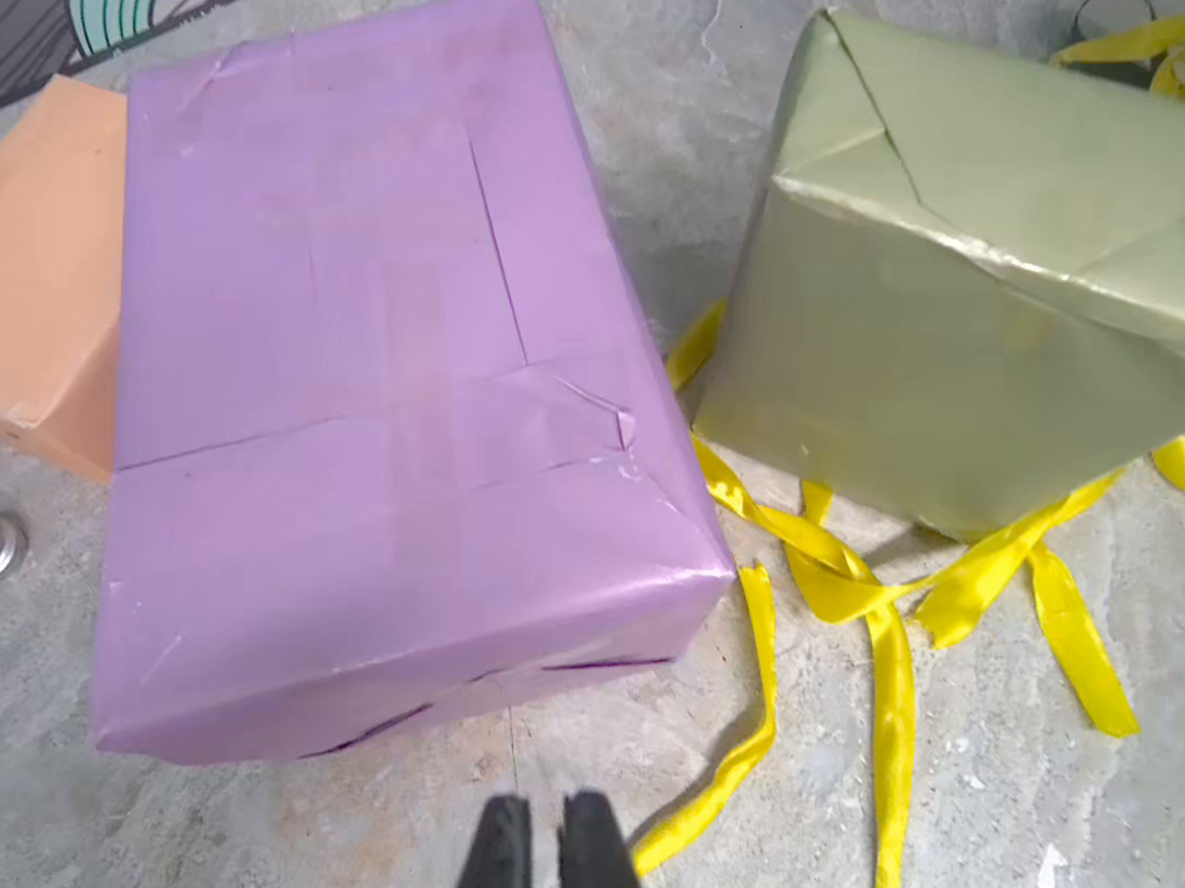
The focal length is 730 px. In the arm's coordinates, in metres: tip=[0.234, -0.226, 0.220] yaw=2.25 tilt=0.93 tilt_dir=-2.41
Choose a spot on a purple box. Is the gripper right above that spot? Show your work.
Purple box: at (384, 372)
Spot straight below the gripper: (584, 802)
Error right in the picture ≈ -0.054 m
Error up in the picture ≈ 0.110 m
Picture right, in the arm's axes = (cos(yaw), sin(yaw)) = (cos(2.25), sin(2.25)) = (-0.628, 0.778)
Picture up, in the arm's axes = (-sin(yaw), cos(yaw)) = (-0.778, -0.628)
Move = error right · picture right + error up · picture up = -0.054 · (-0.628, 0.778) + 0.110 · (-0.778, -0.628) = (-0.052, -0.111) m
New position = tip + move = (0.234, -0.226) + (-0.052, -0.111) = (0.182, -0.337) m
Distance to move = √((-0.052)² + (-0.111)²) = 0.123 m
Lined up (within 0.02 m)? 0.123 ≥ 0.02, so no
